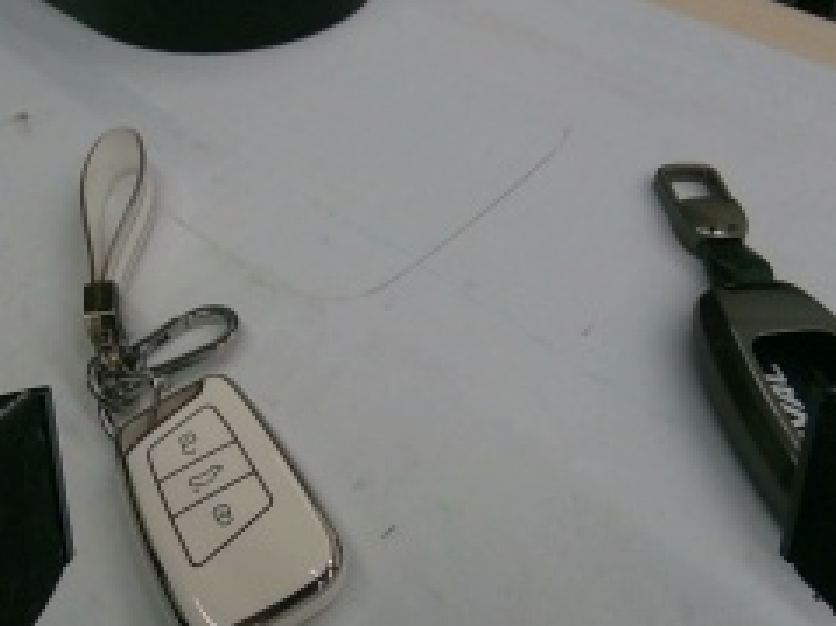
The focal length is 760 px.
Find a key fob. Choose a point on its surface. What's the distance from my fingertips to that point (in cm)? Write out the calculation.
Where the fingertips would meet: at (403, 427), depth ≈ 11.2 cm
Key fob: at (243, 547), depth ≈ 16.6 cm
Ahead = object depth - fingertip depth = 16.6 - 11.2 = 5.4 cm
Right of the fingertips ≈ -3.1 cm
Down from the fingertips ≈ 2.9 cm
Straight-line distance = √(ahead² + right² + down²) = √(5.4² + (-3.1)² + 2.9²) = 6.9 cm
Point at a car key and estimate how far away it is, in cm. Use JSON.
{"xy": [778, 347], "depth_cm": 20.1}
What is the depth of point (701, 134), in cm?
28.1
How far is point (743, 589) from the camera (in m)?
0.174
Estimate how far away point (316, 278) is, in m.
0.238
